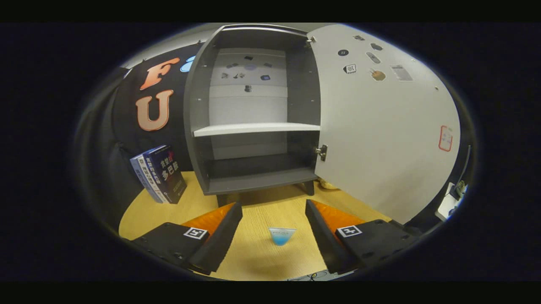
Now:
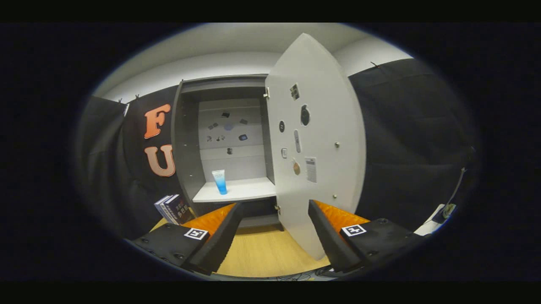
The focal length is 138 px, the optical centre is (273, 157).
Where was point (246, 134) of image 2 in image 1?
[269, 75]
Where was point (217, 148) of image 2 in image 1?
[233, 85]
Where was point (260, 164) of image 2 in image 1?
[281, 105]
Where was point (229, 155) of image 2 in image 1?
[246, 93]
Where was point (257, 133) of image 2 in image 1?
[281, 76]
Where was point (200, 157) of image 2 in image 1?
[209, 94]
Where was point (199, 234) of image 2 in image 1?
on the gripper
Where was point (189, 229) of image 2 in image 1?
on the gripper
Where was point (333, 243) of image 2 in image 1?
on the gripper
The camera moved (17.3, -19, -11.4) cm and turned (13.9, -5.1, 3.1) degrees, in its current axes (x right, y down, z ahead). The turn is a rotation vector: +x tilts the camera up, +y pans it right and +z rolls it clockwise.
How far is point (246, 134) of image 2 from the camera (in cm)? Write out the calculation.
Match in image 1: (269, 75)
Lens distortion: too large to triangulate
Depth by eye ~ 79.7 cm
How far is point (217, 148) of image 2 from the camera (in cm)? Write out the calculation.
Match in image 1: (233, 85)
Lens distortion: too large to triangulate
Depth by eye ~ 76.5 cm
